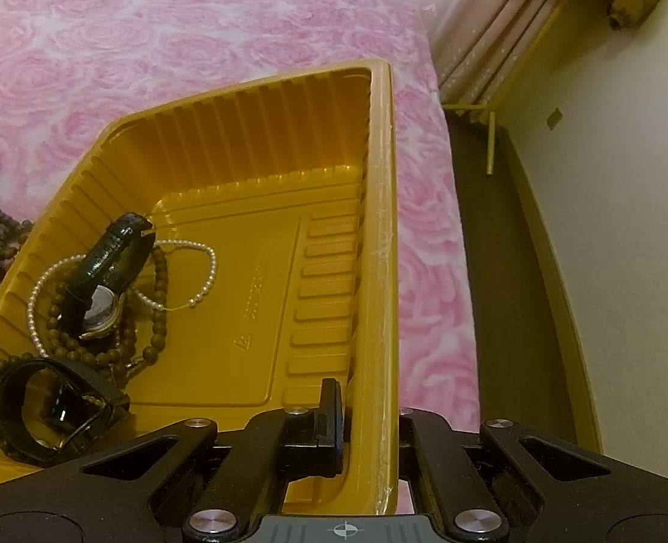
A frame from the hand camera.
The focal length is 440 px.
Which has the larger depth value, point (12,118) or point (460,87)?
Point (460,87).
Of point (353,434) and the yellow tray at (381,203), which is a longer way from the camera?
The yellow tray at (381,203).
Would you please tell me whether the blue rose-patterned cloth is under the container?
The rose-patterned cloth is actually pink.
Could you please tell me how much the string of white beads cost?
Sorry, the photo can't show that.
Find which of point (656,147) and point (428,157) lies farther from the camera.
Point (656,147).
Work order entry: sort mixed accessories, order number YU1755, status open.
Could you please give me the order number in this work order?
The order number is YU1755.
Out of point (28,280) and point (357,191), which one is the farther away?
Point (357,191).
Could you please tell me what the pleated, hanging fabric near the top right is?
It appears to be a curtain.
